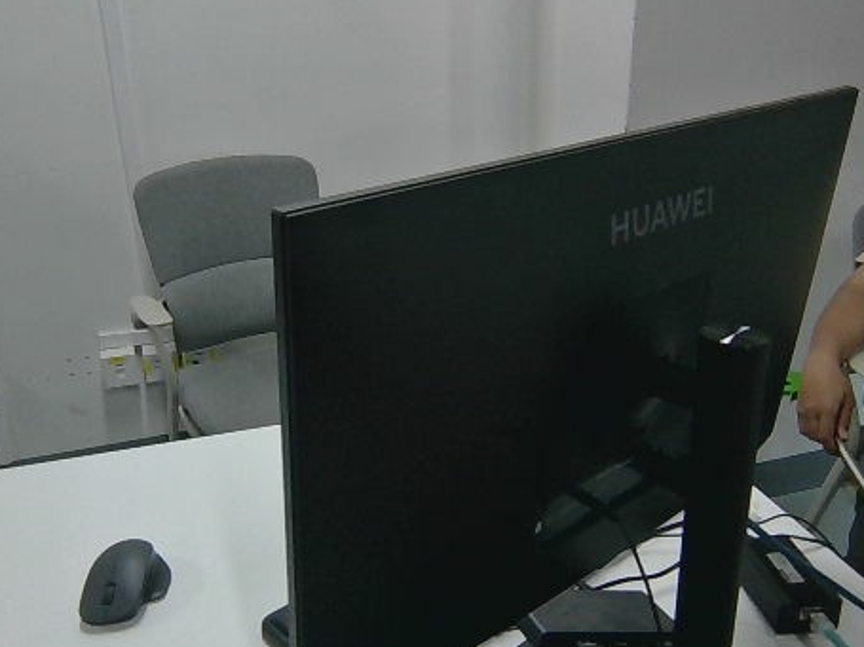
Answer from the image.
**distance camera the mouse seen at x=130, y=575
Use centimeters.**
81.3 centimeters

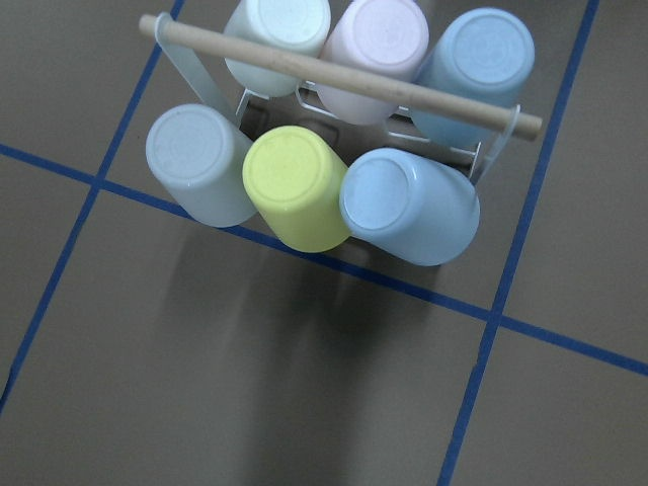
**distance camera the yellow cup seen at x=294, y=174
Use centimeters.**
27.9 centimeters

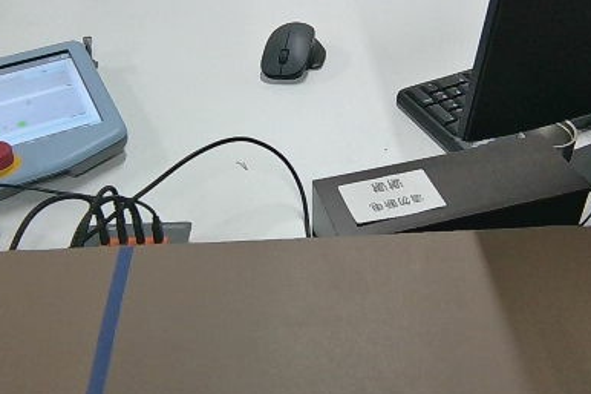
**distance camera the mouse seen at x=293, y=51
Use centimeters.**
85.1 centimeters

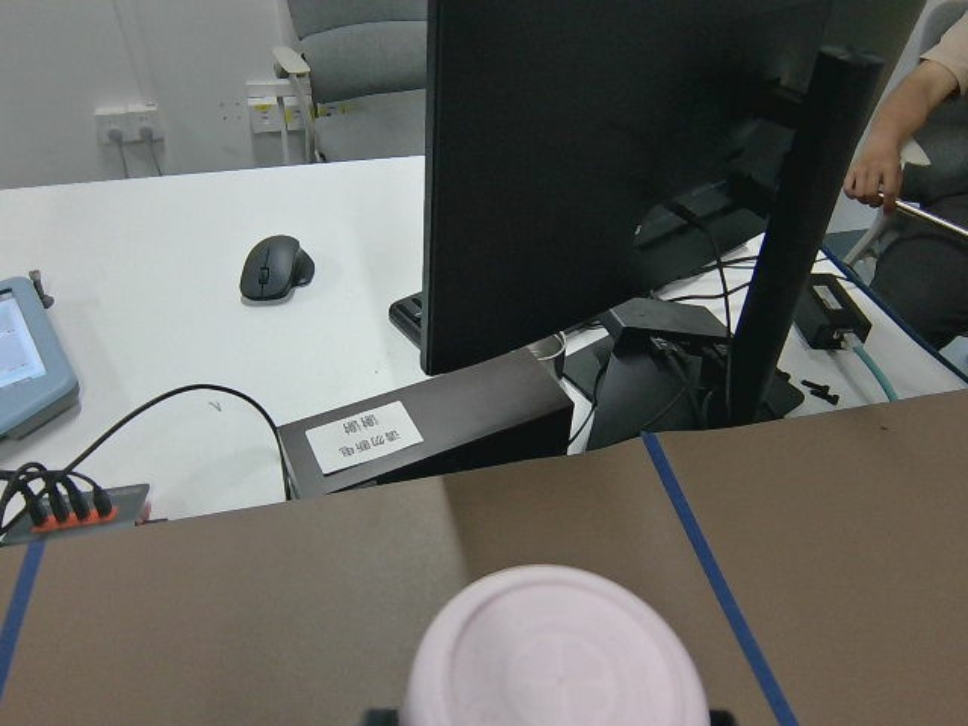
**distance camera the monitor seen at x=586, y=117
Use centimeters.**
41.2 centimeters

